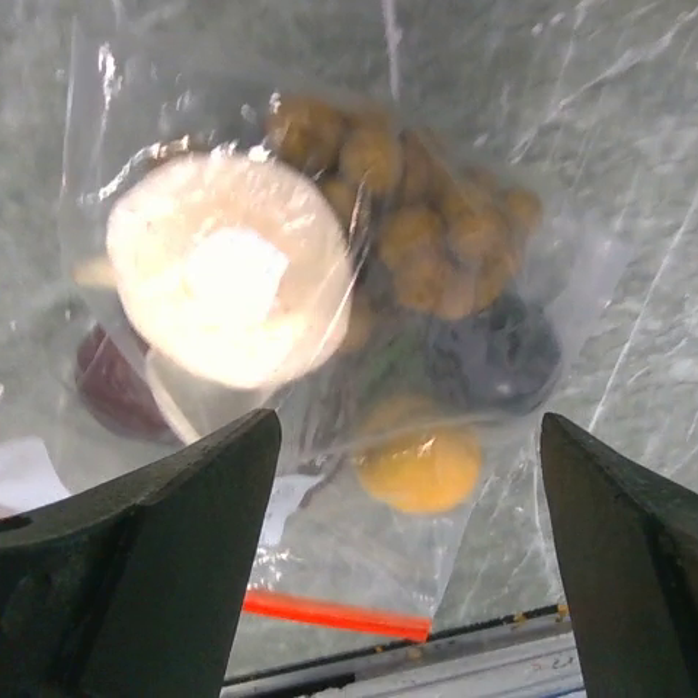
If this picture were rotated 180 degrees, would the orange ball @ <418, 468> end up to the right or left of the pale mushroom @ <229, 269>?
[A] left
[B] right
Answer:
A
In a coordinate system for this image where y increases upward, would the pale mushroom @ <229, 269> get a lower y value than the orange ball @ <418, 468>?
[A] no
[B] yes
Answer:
A
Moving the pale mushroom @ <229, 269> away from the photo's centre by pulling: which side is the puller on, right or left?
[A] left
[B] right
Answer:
A
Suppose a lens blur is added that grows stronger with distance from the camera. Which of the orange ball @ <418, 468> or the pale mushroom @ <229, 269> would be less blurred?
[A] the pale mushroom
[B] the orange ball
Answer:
A
